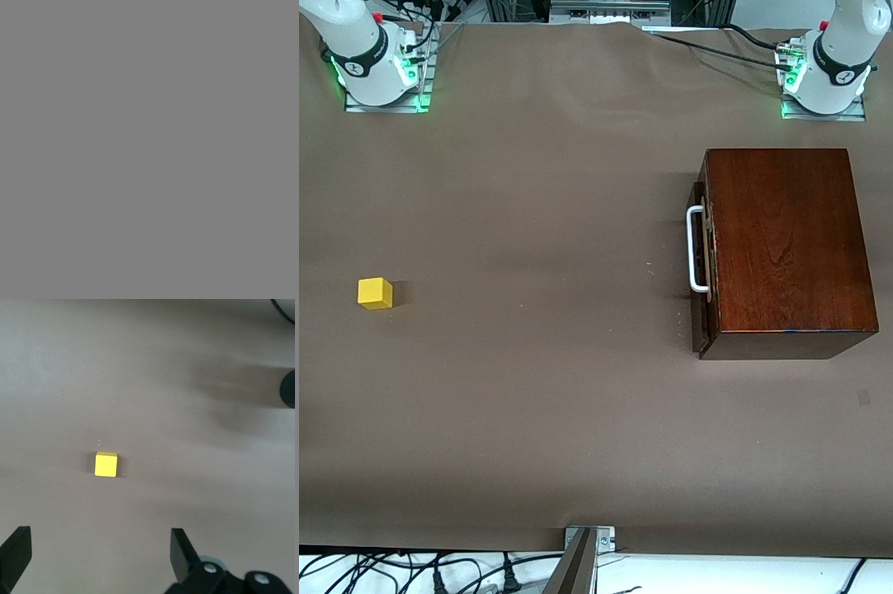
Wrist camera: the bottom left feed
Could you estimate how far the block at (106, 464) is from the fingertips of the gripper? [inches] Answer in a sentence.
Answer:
The separation between the fingertips and the block at (106, 464) measures 15.6 inches.
